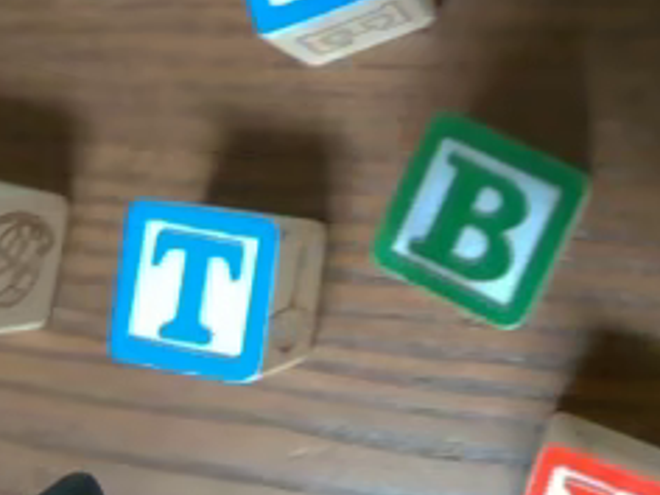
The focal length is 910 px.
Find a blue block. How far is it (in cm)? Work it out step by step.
Position in the image: (202, 250)
Opposite edges: (183, 372), (206, 209)
Span in the image = √((206 − 183)² + (372 − 209)²) = 165 px
Real span ≈ 3.0 cm
Distance = focal length × real span / span in the image = 910 × 3.0 / 165 = 16.5 cm
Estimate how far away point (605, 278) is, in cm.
18.3
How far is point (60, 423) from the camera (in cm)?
20.3
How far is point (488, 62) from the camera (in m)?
0.190
